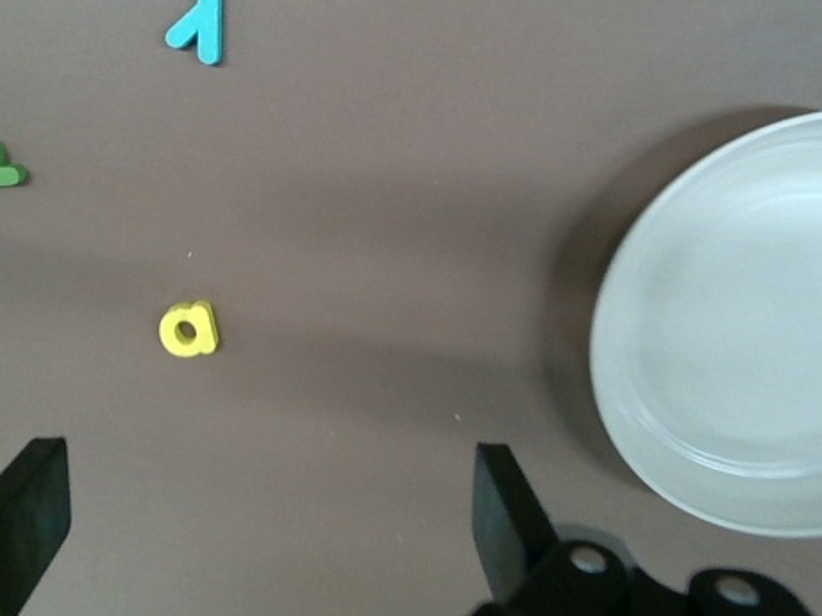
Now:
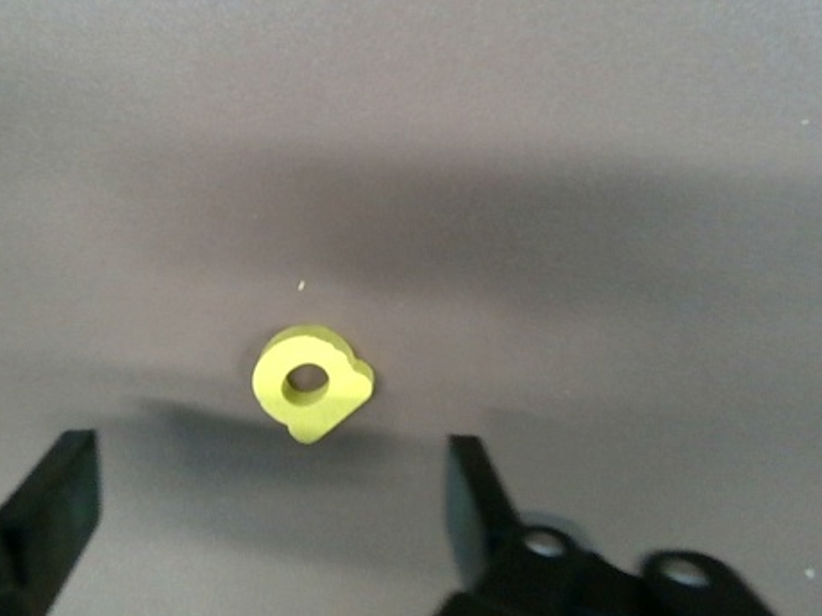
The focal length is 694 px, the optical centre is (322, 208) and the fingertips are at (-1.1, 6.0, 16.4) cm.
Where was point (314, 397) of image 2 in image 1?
[189, 341]
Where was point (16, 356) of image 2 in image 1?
[38, 289]
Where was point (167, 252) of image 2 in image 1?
[121, 235]
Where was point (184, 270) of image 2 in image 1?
[129, 246]
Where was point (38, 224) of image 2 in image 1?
[54, 219]
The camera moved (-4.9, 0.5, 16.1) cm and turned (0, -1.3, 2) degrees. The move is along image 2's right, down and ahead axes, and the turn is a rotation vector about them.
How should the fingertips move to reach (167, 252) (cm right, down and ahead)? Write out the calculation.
Match in image 1: (121, 235)
Lens distortion: small, but the point shifts too little to triangulate reliably
Depth by eye ≈ 16.5 cm
Right of the camera = (x − centre x) × depth / focal length = (167 − 322) × 16.5 / 694 = -3.7 cm
Down from the camera = (y − centre y) × depth / focal length = (252 − 208) × 16.5 / 694 = 1.0 cm
From the fingertips = (right, down, depth) − fingertips = (-3.7, 1.0, 16.5) − (-1.1, 6.0, 16.4) = (-2.6, -5.0, 0.1) cm
Would closing now pinch that exact spot? no
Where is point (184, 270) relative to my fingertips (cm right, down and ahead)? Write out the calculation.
Match in image 1: (129, 246)
Lens distortion: small
With the camera's turn undone = (129, 246) rotated by (0, 1.3, -2) degrees = (147, 252)
Shift in x = 147 − 184 = -37 px
Pixels from centre = 147 − 322 = -175 px
Depth = (focal length × move right − pixels from centre × move ahead) / shift = (694 × (-4.9) − (-175) × 16.1) / (-37) = (-3400.6 − (-2817.5)) / (-37) = -583.1 / (-37) = 15.8 cm
Right of the camera = (x − centre x) × depth / focal length = (184 − 322) × 15.8 / 694 = -3.1 cm
Down from the camera = (y − centre y) × depth / focal length = (270 − 208) × 15.8 / 694 = 1.4 cm
From the fingertips = (right, down, depth) − fingertips = (-3.1, 1.4, 15.8) − (-1.1, 6.0, 16.4) = (-2.0, -4.6, -0.6) cm
Would closing now pinch that exact spot? no
